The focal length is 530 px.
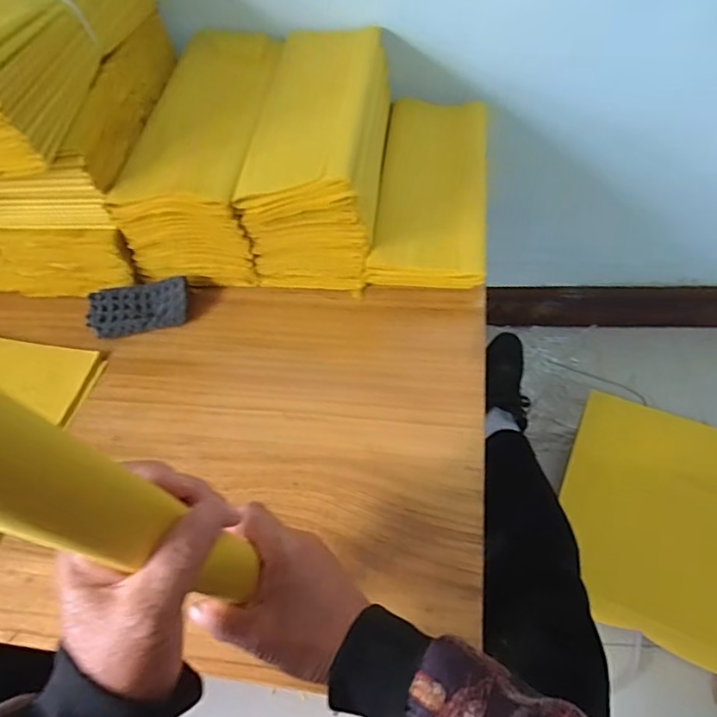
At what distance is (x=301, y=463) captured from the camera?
1.552 feet

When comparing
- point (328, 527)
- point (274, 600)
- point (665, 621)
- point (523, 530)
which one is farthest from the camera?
point (665, 621)

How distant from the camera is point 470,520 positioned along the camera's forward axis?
42.7 centimetres

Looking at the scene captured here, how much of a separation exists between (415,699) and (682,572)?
65.6cm

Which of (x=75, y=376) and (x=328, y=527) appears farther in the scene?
(x=75, y=376)

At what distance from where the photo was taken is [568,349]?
1068 millimetres

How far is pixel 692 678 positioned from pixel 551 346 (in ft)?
1.91

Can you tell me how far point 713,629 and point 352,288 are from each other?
25.88 inches

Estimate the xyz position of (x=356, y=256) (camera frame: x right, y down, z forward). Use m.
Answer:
(-0.002, -0.106, 0.549)

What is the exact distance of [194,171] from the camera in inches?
20.65

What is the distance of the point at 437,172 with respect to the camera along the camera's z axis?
62.8 centimetres

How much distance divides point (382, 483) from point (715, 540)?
57.2 cm

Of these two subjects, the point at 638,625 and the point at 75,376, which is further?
the point at 638,625

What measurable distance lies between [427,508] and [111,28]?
579mm

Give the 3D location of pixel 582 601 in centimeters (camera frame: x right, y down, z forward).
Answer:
(24.5, 26.6, 57.9)

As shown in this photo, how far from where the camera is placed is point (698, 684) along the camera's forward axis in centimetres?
70.7

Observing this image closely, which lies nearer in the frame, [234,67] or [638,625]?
[234,67]

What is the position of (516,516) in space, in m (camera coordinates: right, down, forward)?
(0.200, 0.200, 0.671)

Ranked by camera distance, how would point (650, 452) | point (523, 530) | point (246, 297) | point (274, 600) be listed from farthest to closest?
point (650, 452)
point (523, 530)
point (246, 297)
point (274, 600)

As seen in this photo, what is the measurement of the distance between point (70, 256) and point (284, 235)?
240 millimetres

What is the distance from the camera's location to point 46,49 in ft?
1.55

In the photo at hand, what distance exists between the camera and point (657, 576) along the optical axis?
0.76 meters

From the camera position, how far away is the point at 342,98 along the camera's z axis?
0.56m
